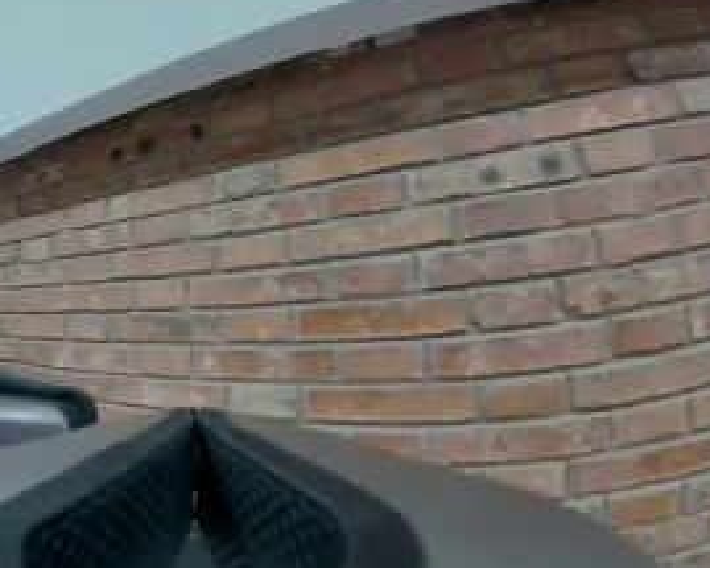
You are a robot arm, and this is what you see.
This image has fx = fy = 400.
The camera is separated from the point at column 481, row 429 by 0.571 meters.
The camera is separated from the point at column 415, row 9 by 0.504 meters.
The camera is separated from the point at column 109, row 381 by 0.664 meters.
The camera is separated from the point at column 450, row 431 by 0.577 meters.
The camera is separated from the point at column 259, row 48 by 0.521 meters.
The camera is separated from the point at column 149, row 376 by 0.651 meters.
